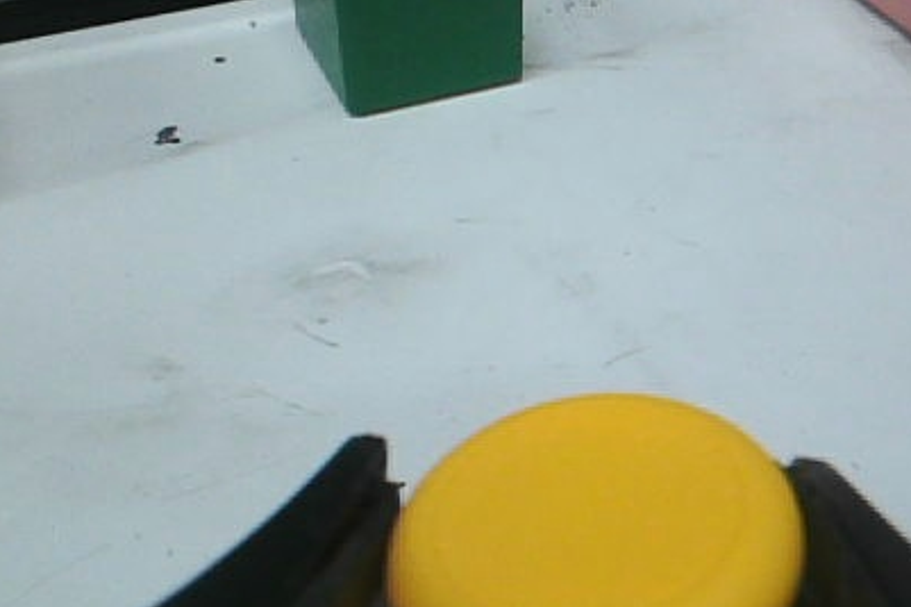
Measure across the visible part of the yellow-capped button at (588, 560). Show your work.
Physical size ≈ 3.8 cm
Opposite edges: (394, 606), (799, 512)
Size in the image = √((799 - 394)² + (606 - 512)²) = 416 px
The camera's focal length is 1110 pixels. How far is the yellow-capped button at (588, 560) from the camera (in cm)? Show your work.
Depth = focal length × physical size / size in the image = 1110 × 3.8 / 416 = 10.1 cm
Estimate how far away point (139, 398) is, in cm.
21.4
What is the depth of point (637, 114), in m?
0.295
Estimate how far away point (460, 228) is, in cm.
25.6
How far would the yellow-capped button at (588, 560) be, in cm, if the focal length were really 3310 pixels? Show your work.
Depth = focal length × physical size / size in the image = 3310 × 3.8 / 416 = 30.2 cm
